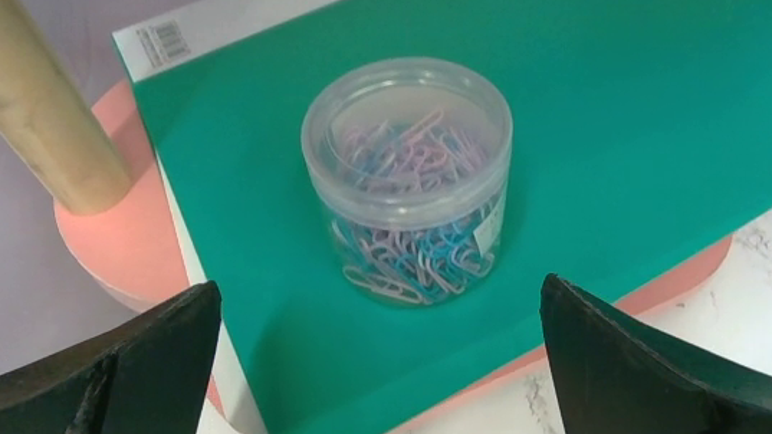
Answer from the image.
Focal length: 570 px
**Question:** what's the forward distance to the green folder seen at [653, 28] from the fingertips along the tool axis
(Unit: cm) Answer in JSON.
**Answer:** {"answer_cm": 14.1}

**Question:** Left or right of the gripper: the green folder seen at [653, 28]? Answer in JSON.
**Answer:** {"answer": "right"}

